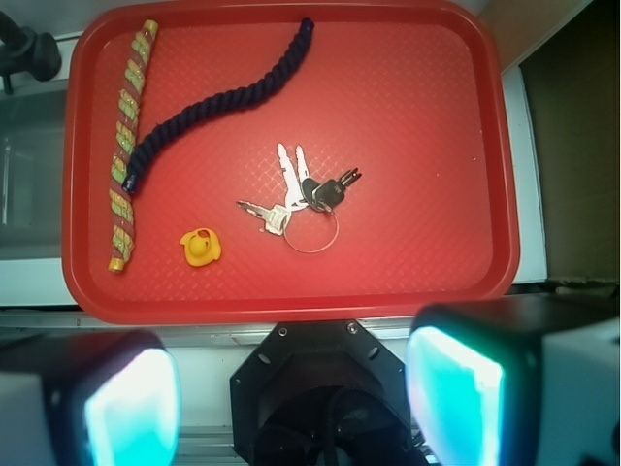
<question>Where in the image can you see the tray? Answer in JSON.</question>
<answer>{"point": [427, 146]}</answer>
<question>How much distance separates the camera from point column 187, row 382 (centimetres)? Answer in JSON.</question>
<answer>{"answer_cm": 27.9}</answer>
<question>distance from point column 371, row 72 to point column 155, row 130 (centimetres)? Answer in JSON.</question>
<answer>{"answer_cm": 20.6}</answer>
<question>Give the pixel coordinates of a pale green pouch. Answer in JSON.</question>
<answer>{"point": null}</answer>
